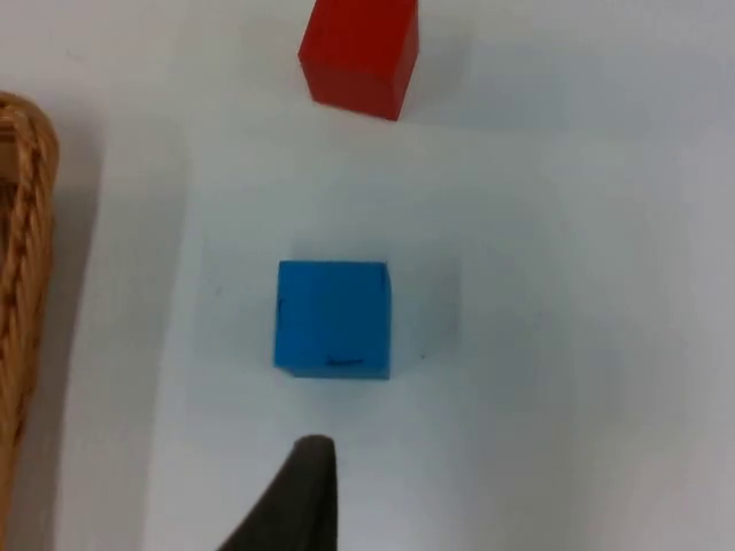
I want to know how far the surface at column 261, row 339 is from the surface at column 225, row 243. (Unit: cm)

They're about 5.6 cm apart.

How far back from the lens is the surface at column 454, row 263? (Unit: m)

It's 0.360 m away.

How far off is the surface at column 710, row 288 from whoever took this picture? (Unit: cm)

The surface at column 710, row 288 sits about 34.6 cm away.

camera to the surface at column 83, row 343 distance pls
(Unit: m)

Around 0.365 m.

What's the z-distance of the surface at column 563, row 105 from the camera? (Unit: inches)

It's 14.9 in away.

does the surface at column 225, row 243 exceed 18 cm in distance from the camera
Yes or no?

Yes

